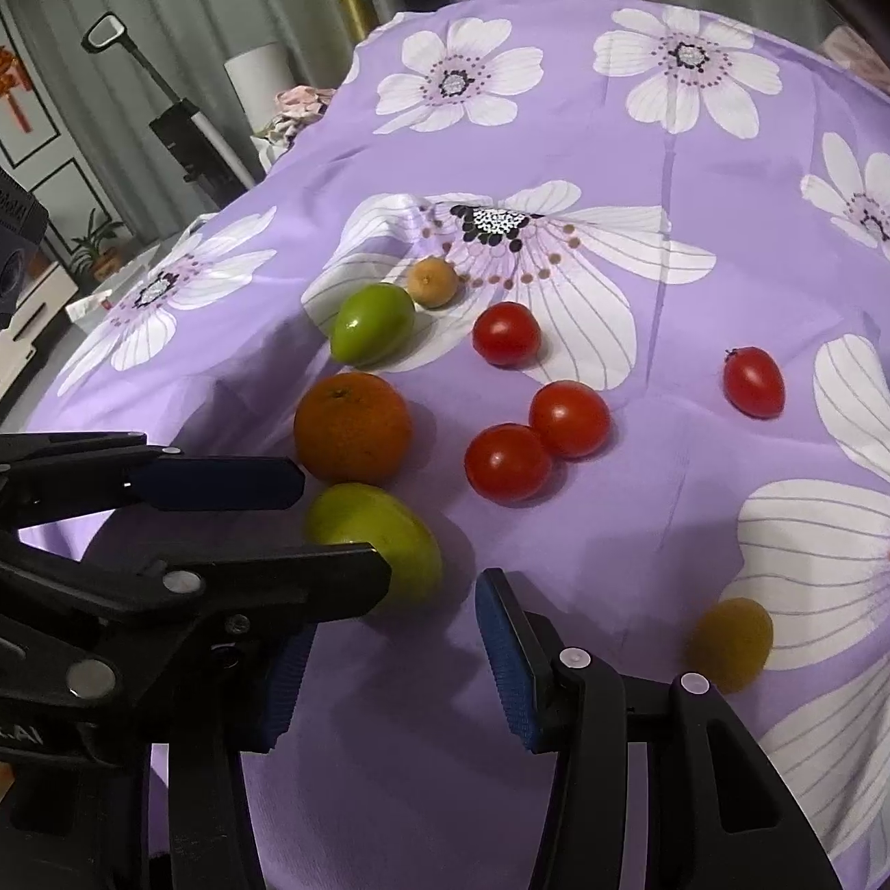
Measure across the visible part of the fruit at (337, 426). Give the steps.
True size: about 4.1 cm
Endpoints: (294, 425), (411, 429)
Apparent size = sqrt((411 - 294)^2 + (429 - 425)^2) = 117 px
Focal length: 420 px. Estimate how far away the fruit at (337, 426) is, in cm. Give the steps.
Depth = focal length * true size / apparent size = 420 * 4.1 / 117 = 14.7 cm
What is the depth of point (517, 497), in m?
0.129
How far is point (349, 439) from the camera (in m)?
0.135
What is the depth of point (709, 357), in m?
0.149
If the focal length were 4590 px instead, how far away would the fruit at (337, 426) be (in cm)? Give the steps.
Depth = focal length * true size / apparent size = 4590 * 4.1 / 117 = 160.8 cm
